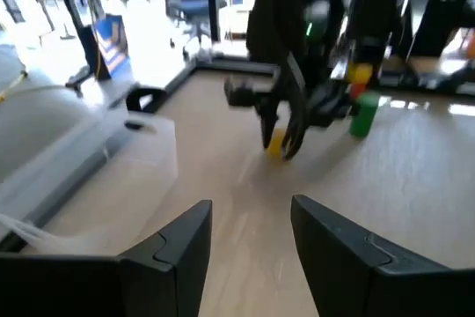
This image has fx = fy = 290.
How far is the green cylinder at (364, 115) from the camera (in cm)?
44.5
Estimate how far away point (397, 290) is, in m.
0.051
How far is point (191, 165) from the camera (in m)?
0.432
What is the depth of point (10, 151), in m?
1.925
